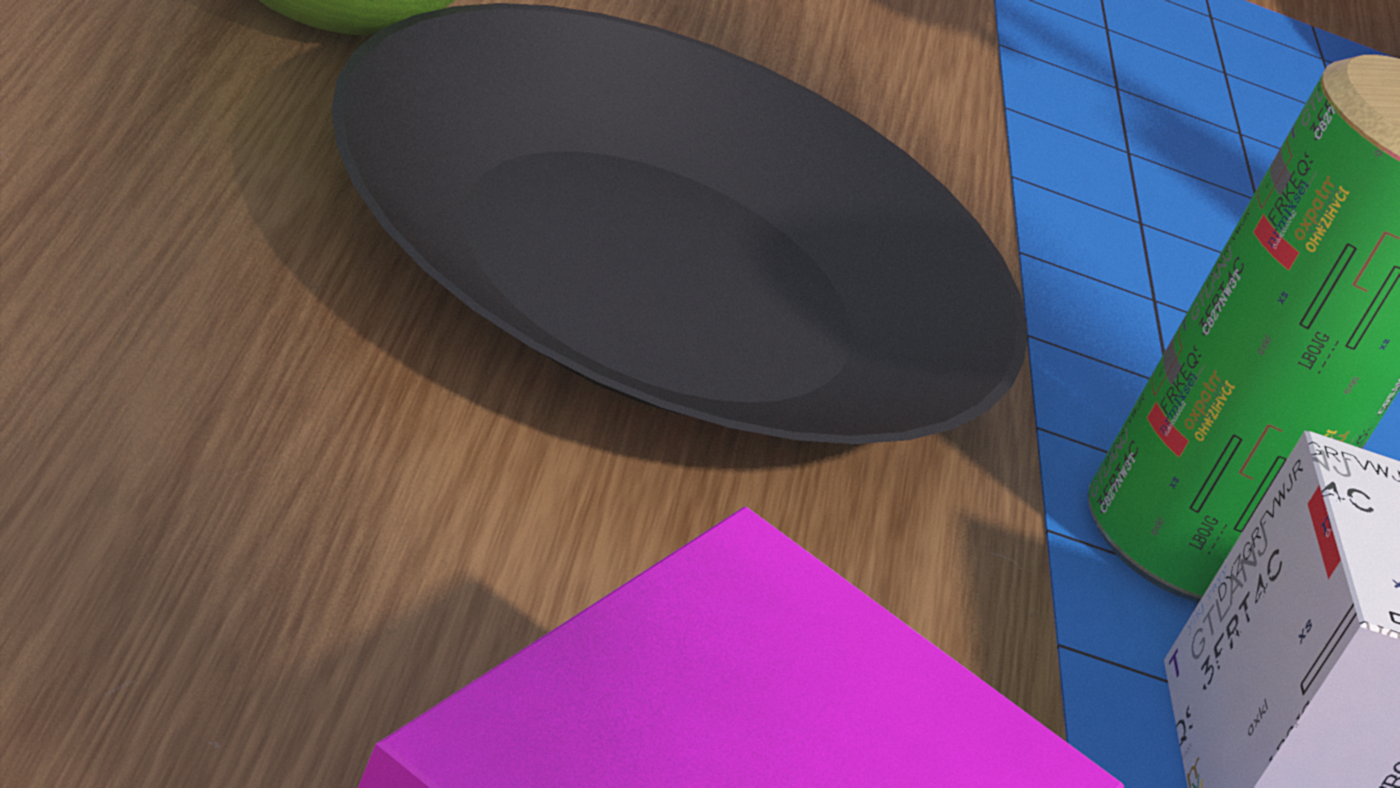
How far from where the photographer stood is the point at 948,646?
0.624m

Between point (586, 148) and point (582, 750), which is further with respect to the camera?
point (586, 148)

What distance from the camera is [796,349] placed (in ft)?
2.285

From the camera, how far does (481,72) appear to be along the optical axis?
2.390 feet

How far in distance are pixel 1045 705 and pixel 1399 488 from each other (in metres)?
0.093

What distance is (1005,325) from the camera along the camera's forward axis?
0.706 metres

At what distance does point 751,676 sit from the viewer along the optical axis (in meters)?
0.496

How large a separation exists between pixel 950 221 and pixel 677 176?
0.076 meters

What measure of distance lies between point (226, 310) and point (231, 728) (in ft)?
0.452

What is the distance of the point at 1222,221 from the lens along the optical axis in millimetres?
859

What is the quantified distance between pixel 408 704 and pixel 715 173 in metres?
0.251

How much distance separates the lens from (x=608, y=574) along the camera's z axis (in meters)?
0.599

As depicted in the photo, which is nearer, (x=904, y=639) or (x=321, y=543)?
(x=904, y=639)

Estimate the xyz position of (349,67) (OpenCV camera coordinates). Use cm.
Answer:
(-8.8, -8.2, 68.5)

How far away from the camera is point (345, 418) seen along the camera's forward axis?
2.001 feet

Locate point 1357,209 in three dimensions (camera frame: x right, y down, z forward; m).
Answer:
(0.148, -0.042, 0.612)

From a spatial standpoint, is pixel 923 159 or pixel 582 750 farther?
pixel 923 159
